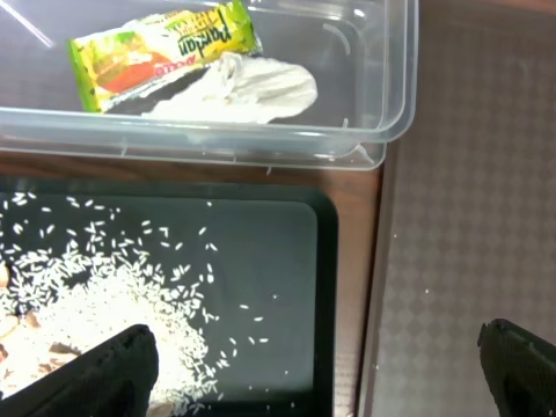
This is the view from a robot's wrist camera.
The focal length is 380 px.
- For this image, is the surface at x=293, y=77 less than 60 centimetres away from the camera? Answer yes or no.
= Yes.
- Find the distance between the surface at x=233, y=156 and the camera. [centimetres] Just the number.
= 30.1
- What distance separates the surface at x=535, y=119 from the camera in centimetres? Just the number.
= 30.8
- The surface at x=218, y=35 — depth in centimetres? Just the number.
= 28.8
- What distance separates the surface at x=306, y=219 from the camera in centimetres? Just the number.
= 30.1
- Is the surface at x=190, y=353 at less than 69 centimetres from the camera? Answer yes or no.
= Yes.
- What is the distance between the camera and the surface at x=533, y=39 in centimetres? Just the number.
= 31.1
